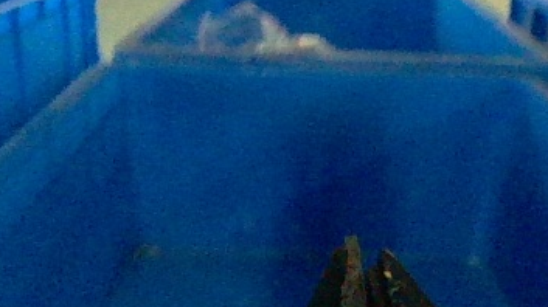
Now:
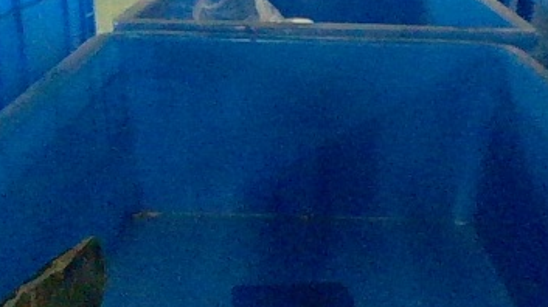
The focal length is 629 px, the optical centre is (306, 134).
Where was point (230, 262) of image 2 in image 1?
[234, 305]
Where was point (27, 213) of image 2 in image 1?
[16, 268]
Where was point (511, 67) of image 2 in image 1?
[533, 101]
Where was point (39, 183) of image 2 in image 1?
[31, 234]
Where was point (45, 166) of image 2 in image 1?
[38, 215]
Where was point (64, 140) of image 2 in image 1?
[59, 183]
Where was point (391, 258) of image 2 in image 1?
hidden
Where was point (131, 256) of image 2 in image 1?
[130, 297]
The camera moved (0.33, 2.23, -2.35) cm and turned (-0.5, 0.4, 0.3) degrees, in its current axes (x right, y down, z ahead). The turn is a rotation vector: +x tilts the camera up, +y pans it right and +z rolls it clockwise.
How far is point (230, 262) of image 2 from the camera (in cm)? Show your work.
In image 1: (234, 305)
Lens distortion: small
With the camera's turn undone = (234, 305) rotated by (0.5, -0.4, -0.3) degrees = (231, 300)
Parallax in y = 300 - 262 = 38 px
Pixels from centre = 300 - 134 = 166 px
Depth = (focal length * move down - pixels from centre * move ahead) / parallax = (629 * 2.23 - 166 * (-2.35)) / 38 = (1402.67 - (-390.1)) / 38 = 1792.77 / 38 = 47.2 cm
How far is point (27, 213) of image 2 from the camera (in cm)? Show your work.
In image 1: (16, 268)
Lens distortion: small
With the camera's turn undone = (16, 268) rotated by (0.5, -0.4, -0.3) degrees = (12, 264)
Parallax in y = 264 - 213 = 51 px
Pixels from centre = 264 - 134 = 130 px
Depth = (focal length * move down - pixels from centre * move ahead) / parallax = (629 * 2.23 - 130 * (-2.35)) / 51 = (1402.67 - (-305.5)) / 51 = 1708.17 / 51 = 33.5 cm
